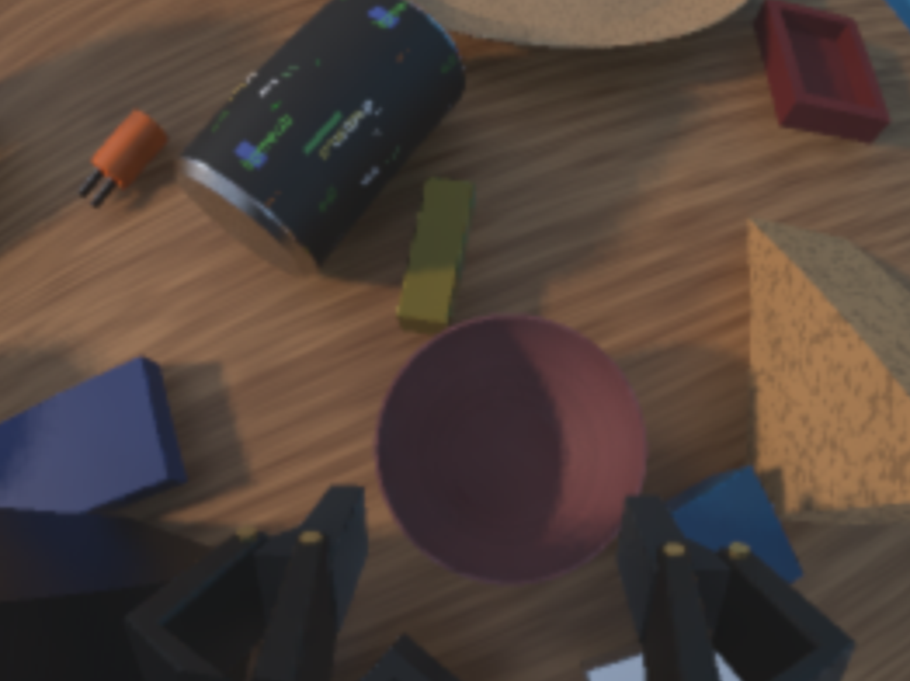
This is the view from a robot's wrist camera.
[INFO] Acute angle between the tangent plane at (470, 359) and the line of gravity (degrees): 32
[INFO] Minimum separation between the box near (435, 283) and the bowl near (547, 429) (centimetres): 1.6
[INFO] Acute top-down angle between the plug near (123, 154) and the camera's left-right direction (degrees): 54
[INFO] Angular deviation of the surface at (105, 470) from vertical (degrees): 90
